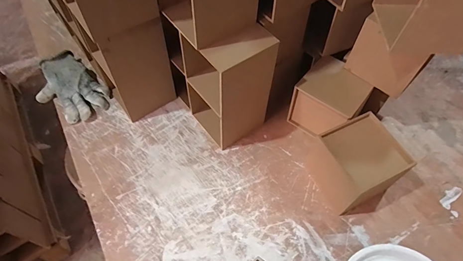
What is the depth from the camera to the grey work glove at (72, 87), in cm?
66.2
